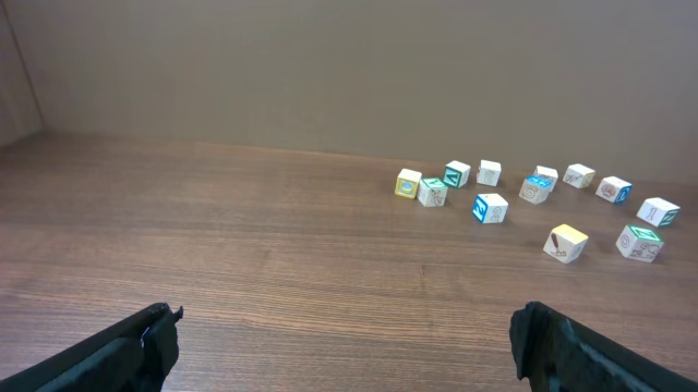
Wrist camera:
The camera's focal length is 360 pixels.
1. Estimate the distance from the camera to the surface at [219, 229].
The camera sees the surface at [219, 229] at a depth of 415 millimeters.
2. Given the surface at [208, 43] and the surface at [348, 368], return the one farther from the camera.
Comparing how far the surface at [208, 43] and the surface at [348, 368] are from the camera, the farther is the surface at [208, 43].
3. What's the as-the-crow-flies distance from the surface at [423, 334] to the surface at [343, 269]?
The surface at [343, 269] lies at a distance from the surface at [423, 334] of about 107 millimeters.
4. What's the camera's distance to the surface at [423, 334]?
The surface at [423, 334] appears at a camera distance of 307 millimeters.
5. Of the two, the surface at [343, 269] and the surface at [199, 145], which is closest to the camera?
Comparing the surface at [343, 269] and the surface at [199, 145], the smaller distance from the camera belongs to the surface at [343, 269].
